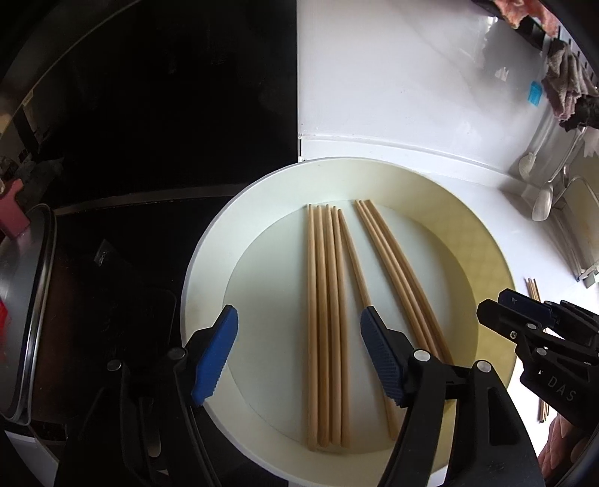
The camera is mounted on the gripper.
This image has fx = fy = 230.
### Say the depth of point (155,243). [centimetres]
~26.0 cm

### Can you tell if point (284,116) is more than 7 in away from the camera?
Yes

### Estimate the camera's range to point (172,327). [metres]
~0.201 m

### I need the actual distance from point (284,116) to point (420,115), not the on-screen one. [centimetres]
~21.5 cm

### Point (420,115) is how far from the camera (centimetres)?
~27.2 cm

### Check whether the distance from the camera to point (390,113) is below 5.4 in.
No

